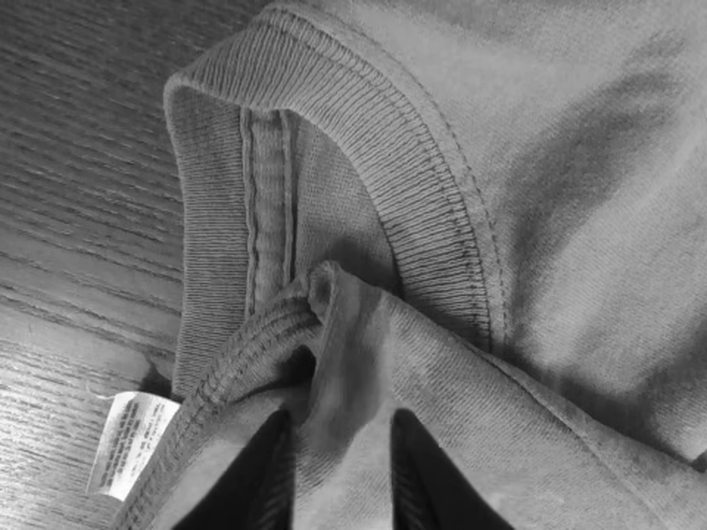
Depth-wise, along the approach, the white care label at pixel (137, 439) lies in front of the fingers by 0.7 in.
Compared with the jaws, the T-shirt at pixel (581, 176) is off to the right.
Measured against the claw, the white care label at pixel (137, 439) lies left.
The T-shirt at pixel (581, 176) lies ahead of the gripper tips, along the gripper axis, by 1.4 in.
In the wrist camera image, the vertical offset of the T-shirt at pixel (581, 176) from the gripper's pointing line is 1.7 in up.
